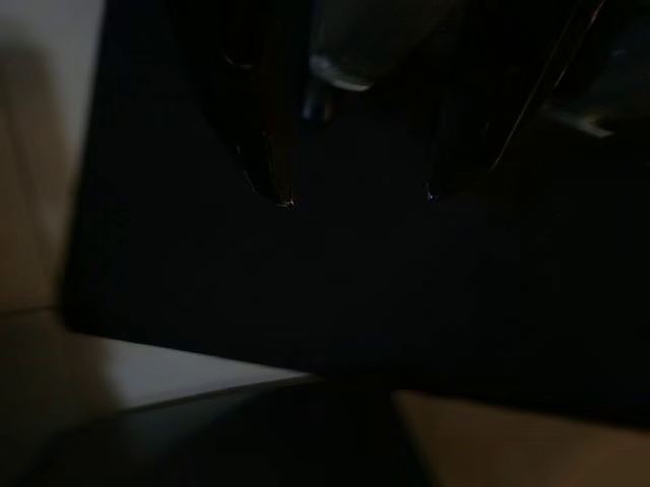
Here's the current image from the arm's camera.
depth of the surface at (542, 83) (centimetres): 6.6
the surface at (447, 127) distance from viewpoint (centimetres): 8.4
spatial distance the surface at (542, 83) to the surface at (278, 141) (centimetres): 4.7
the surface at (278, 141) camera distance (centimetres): 8.2
